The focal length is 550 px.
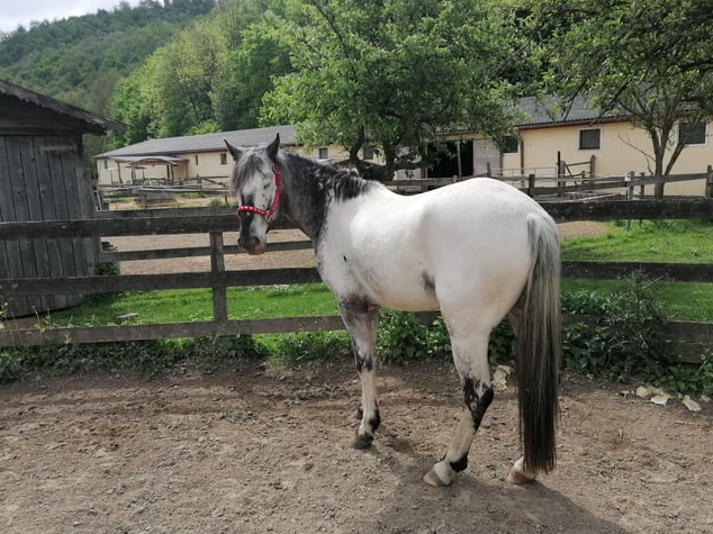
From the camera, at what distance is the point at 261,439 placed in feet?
12.6

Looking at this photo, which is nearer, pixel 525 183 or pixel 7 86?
pixel 7 86

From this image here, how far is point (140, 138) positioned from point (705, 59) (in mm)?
78202

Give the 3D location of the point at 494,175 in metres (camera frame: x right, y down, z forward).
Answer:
(4.84, -3.19, 19.25)

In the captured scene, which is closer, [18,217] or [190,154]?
[18,217]

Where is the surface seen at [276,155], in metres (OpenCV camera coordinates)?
(-0.54, -0.75, 3.78)

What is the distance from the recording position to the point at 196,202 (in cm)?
2406

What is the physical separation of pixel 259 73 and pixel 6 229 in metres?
48.2

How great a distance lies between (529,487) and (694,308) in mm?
4246

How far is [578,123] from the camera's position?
72.7ft

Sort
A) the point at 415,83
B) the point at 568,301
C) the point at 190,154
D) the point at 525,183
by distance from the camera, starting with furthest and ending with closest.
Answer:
the point at 190,154 → the point at 525,183 → the point at 415,83 → the point at 568,301

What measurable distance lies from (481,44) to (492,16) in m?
0.63

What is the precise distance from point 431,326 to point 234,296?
4.12 m

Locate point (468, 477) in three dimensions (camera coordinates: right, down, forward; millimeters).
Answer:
(658, 1235, 3236)

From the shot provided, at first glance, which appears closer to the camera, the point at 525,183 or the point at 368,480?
the point at 368,480

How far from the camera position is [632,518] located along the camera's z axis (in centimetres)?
275

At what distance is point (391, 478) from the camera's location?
3285 mm

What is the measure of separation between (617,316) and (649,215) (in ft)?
2.78

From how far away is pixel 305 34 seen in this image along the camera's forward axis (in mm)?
10208

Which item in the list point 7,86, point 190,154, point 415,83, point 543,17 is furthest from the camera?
point 190,154

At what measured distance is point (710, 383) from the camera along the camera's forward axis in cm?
408

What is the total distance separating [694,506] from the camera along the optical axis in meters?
2.83

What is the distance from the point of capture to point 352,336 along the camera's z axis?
12.2ft
